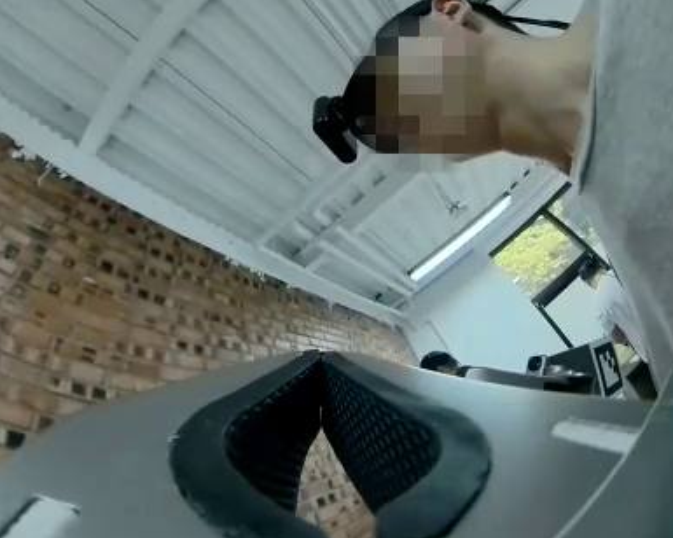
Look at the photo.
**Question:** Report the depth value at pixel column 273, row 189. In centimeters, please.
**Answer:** 170 cm.

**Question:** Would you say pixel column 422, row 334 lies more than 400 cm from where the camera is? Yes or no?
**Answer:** No.

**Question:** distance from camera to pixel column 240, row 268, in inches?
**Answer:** 58 in.

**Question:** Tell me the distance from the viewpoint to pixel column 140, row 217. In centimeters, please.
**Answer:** 104 cm.

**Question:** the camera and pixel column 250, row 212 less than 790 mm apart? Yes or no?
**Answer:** No.

